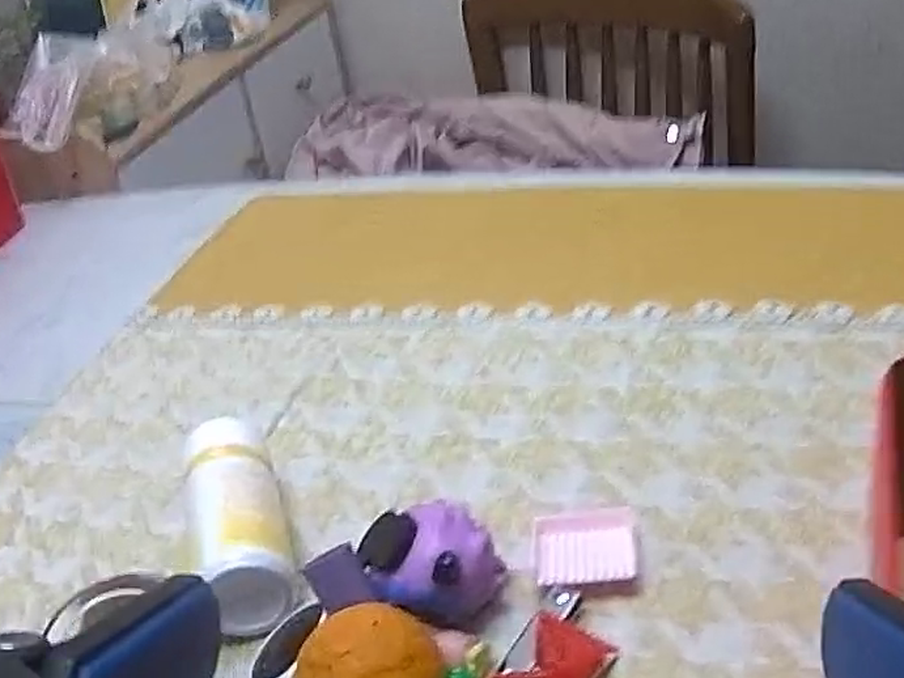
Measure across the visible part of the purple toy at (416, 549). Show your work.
Real size ≈ 5.5 cm
Edge pixels: (370, 527), (497, 589)
Size in pixels = √((497 − 370)² + (589 − 527)²) = 141 px
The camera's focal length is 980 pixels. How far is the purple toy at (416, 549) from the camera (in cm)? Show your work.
Distance from the camera = focal length × real size ÷ size in pixels = 980 × 5.5 ÷ 141 = 38.2 cm
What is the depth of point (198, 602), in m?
0.117
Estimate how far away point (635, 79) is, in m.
1.285
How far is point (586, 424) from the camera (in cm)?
48.7
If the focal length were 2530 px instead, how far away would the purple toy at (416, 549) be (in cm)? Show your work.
Distance from the camera = focal length × real size ÷ size in pixels = 2530 × 5.5 ÷ 141 = 98.7 cm
